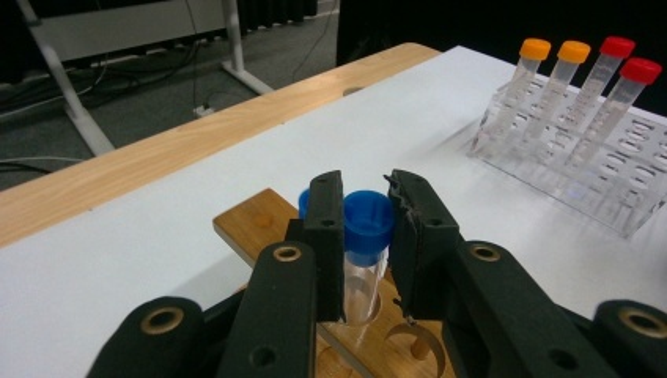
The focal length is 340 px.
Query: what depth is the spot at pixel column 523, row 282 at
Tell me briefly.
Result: It's about 62mm away.
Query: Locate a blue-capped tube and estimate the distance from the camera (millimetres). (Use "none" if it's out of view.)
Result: column 365, row 237, 89mm
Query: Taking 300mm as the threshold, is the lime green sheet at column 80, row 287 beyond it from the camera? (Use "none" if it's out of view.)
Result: none
